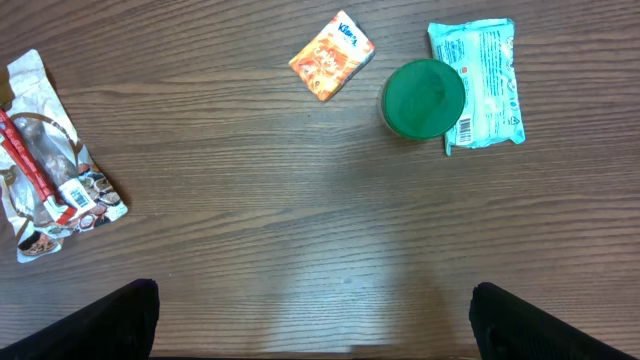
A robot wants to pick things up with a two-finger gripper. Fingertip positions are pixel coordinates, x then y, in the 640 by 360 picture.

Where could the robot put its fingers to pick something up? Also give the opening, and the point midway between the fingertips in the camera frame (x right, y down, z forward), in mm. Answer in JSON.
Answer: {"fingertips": [[408, 53], [426, 147]], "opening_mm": 86, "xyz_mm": [91, -70, 292]}

